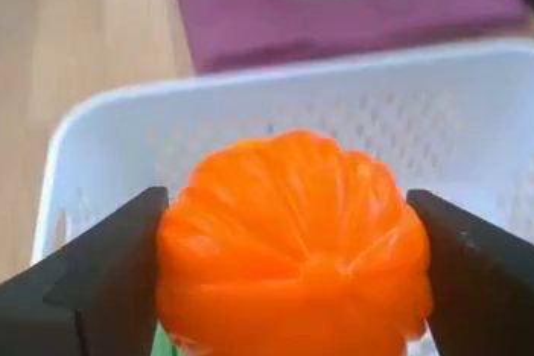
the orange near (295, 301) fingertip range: 3 centimetres
